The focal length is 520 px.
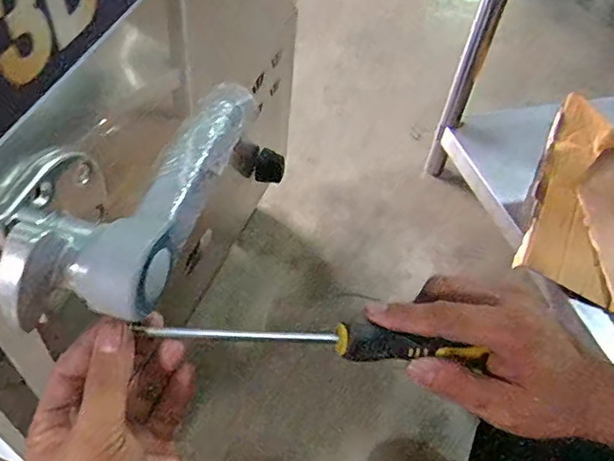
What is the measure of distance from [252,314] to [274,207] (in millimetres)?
242

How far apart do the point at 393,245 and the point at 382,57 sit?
0.636 meters

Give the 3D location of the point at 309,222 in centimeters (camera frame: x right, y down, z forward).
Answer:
(0.4, -1.9, 116.0)

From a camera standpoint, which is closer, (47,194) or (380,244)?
(47,194)

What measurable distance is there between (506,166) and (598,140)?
0.887 feet

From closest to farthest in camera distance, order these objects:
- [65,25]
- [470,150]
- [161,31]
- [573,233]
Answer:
[65,25] → [573,233] → [470,150] → [161,31]

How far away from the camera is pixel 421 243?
1132 mm

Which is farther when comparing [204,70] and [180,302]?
[204,70]

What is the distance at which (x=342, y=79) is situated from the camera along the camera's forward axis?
1.346 meters

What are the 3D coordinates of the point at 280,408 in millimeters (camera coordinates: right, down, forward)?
(-42, 272, 814)

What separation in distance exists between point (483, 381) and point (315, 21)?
1384mm

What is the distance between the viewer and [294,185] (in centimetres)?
117.0

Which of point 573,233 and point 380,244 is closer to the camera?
point 573,233

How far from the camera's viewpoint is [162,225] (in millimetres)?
262

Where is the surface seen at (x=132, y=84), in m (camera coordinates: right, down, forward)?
(-0.467, -0.391, 1.381)

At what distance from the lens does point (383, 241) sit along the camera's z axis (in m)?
1.127

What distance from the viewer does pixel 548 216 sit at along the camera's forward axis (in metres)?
0.964

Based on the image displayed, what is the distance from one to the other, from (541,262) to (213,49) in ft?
2.841

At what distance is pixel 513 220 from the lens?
99.6 cm

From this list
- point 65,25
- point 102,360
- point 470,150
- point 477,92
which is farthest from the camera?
point 477,92

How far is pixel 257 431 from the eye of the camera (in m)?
0.802

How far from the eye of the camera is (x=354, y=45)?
4.953 ft

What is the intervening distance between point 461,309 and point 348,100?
1108 mm
